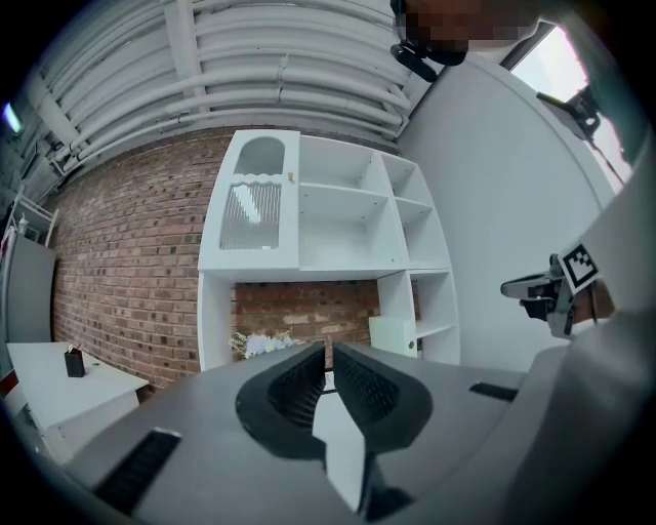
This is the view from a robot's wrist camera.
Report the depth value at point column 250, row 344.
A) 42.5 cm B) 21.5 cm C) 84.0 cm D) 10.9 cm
A)
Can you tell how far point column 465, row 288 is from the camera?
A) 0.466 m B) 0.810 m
B)
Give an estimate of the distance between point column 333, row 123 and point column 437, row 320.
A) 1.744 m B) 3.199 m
A)
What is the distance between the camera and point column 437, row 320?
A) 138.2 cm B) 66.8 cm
B)
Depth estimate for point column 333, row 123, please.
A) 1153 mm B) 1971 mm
A)
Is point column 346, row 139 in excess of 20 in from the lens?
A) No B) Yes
B)
